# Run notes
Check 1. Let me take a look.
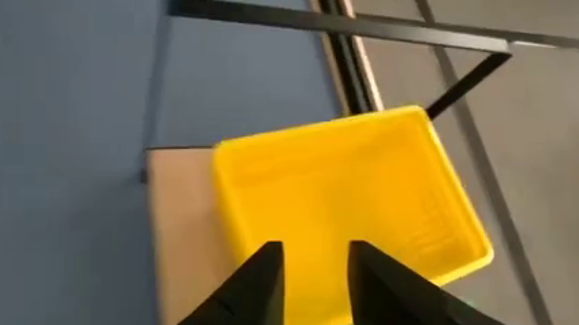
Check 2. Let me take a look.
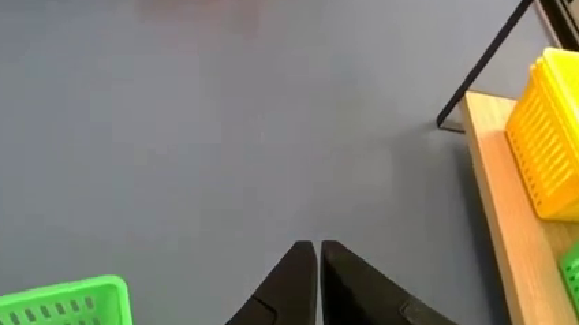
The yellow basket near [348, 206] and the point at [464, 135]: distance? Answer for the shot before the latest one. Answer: 146.4 centimeters
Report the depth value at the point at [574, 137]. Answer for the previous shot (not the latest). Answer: 188.5 centimeters
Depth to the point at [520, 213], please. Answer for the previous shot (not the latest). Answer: 159.1 centimeters
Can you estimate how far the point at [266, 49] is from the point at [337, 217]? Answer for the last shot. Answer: 18.3 centimeters
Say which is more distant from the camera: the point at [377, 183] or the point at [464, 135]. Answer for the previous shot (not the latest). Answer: The point at [464, 135]
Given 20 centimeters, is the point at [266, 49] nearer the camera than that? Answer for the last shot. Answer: No
